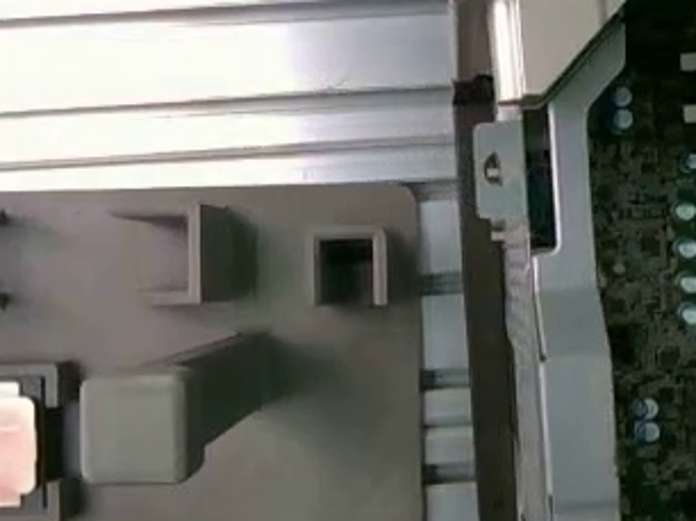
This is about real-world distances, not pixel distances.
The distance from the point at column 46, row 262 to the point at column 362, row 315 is 13.3 cm.
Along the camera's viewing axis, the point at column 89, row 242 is 39.2 cm out.
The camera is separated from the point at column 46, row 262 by 39.4 cm.
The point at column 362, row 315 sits 37.8 cm from the camera.
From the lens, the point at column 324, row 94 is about 38.5 cm away.
